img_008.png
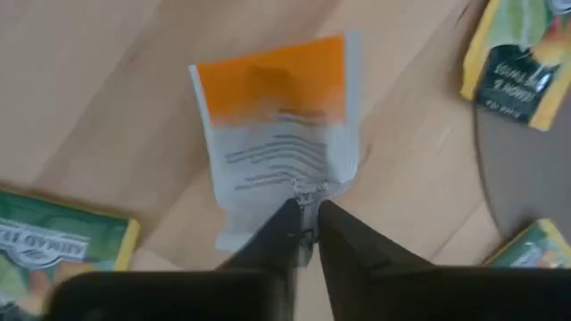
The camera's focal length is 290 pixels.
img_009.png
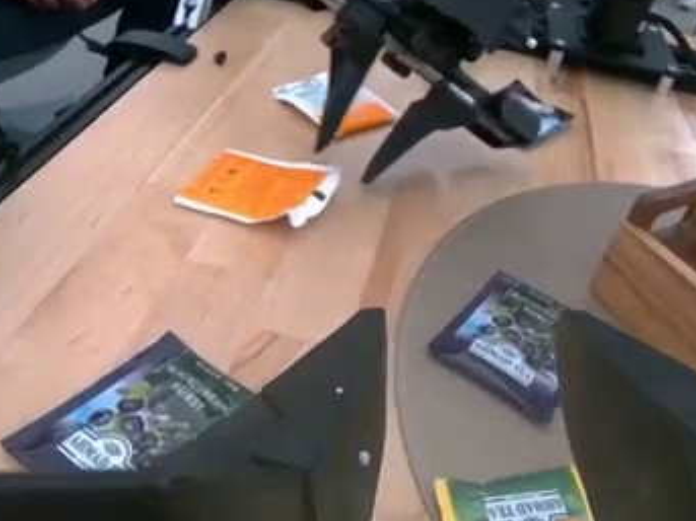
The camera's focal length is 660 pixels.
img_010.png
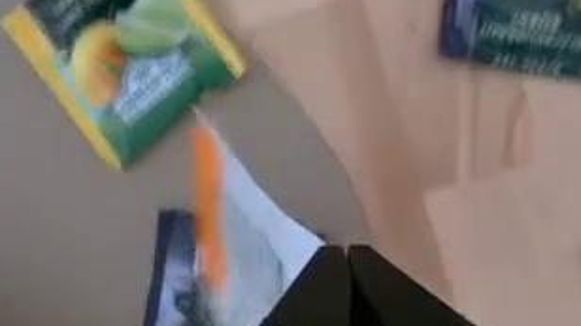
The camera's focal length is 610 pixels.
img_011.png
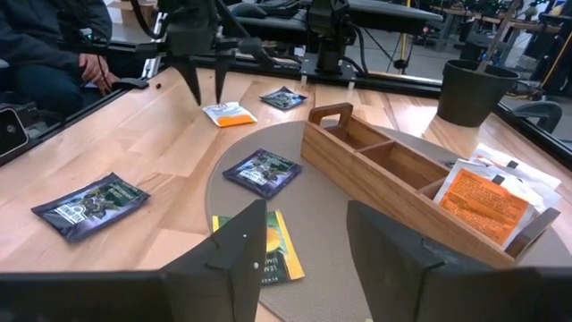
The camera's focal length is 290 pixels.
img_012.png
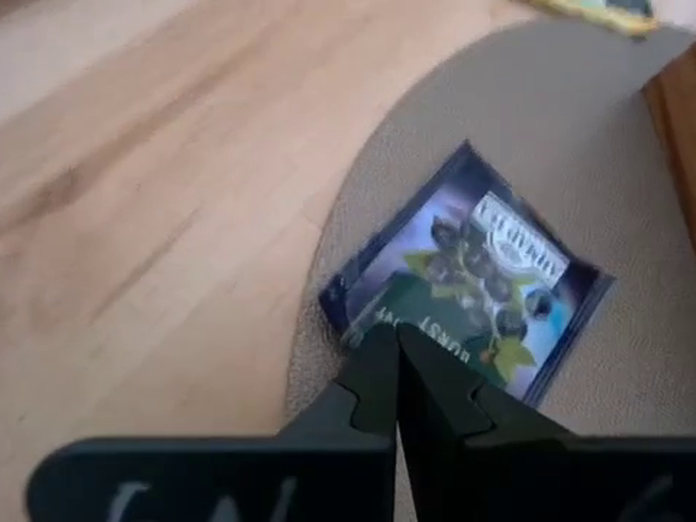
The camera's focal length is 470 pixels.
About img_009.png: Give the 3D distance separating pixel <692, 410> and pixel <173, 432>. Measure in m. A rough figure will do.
About 0.23 meters.

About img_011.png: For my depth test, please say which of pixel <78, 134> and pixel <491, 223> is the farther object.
Pixel <78, 134>.

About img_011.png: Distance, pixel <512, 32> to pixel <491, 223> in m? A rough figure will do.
About 5.14 meters.

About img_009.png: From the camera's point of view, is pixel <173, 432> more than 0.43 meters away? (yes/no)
No.

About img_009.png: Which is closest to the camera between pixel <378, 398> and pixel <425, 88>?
Pixel <378, 398>.

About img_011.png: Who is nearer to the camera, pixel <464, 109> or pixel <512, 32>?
Pixel <464, 109>.

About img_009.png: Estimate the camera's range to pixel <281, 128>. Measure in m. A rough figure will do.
About 0.45 meters.

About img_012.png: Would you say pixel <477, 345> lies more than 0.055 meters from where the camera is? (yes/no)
Yes.

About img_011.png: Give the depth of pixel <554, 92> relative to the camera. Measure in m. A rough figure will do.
About 3.48 meters.

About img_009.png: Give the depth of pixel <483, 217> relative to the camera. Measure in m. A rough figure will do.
About 0.40 meters.

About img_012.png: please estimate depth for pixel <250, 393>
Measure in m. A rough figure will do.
About 0.11 meters.

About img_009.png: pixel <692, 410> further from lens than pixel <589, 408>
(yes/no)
No.

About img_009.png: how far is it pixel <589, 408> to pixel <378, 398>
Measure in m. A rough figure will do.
About 0.03 meters.

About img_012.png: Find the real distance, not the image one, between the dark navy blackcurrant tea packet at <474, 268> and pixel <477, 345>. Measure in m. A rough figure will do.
About 0.02 meters.

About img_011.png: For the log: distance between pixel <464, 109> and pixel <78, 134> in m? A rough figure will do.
About 0.62 meters.

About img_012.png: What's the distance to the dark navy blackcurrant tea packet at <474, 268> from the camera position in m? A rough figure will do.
About 0.13 meters.

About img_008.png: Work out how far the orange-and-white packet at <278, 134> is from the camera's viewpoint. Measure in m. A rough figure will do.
About 0.11 meters.

